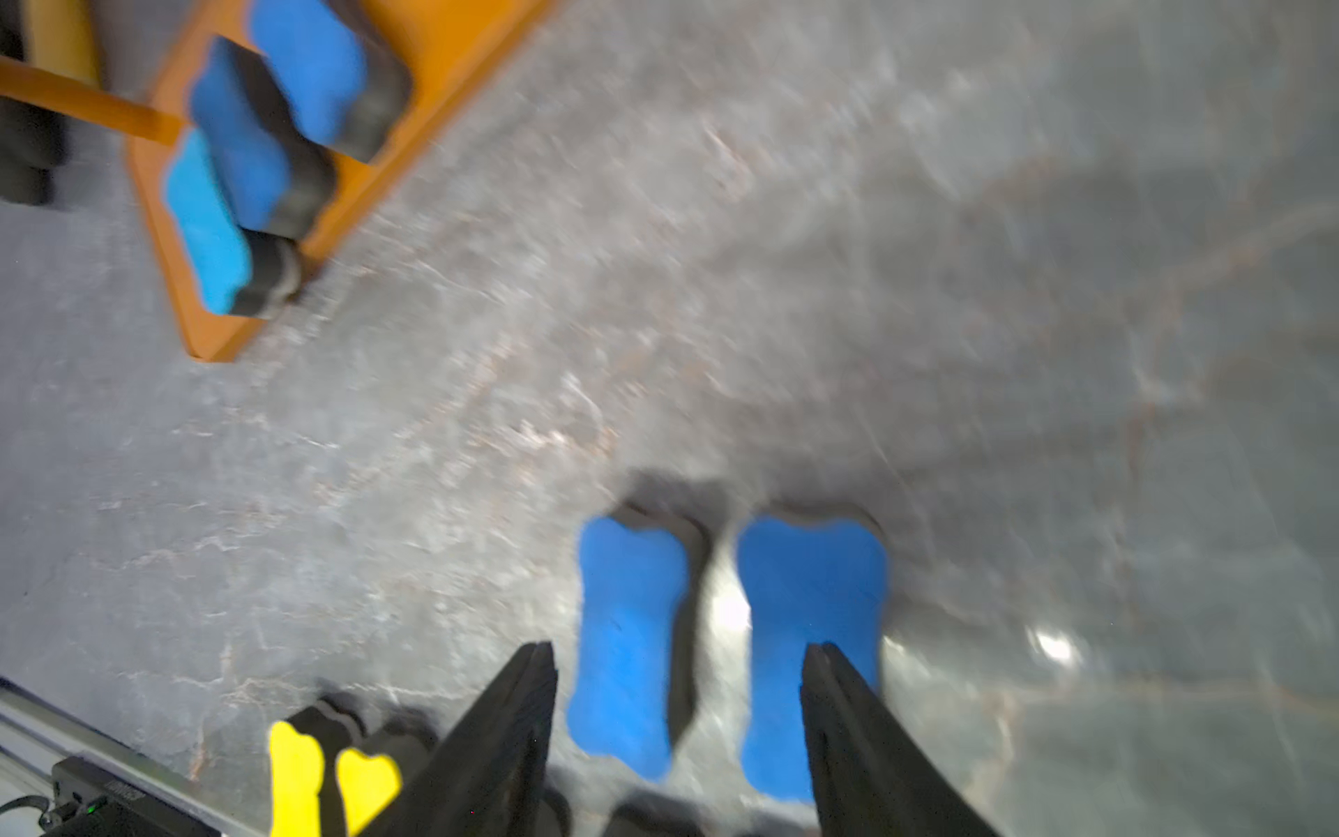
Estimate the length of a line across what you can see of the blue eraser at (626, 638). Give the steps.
Physical size ~ 6.9 cm
Edge pixels: (610, 755), (644, 516)
Apparent size = sqrt((644 - 610)**2 + (755 - 516)**2) = 241 px
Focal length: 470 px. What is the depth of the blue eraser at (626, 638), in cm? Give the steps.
Depth = focal length * physical size / apparent size = 470 * 6.9 / 241 = 13.5 cm
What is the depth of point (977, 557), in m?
0.121
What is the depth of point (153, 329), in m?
0.274
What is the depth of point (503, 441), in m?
0.178
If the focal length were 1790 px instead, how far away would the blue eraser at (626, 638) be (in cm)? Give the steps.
Depth = focal length * physical size / apparent size = 1790 * 6.9 / 241 = 51.2 cm
